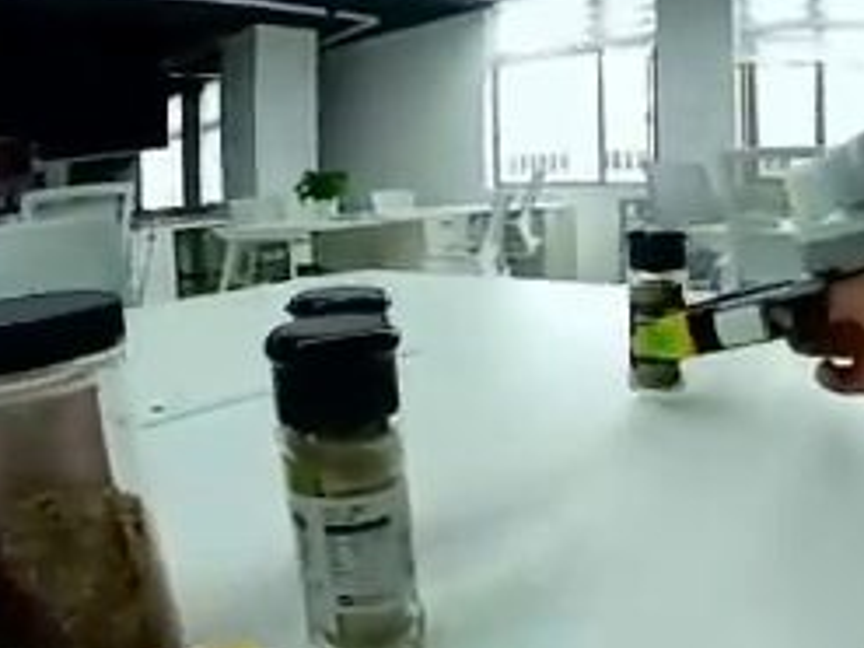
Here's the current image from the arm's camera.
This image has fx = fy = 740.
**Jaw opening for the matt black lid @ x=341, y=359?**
Close to 3.4 centimetres.

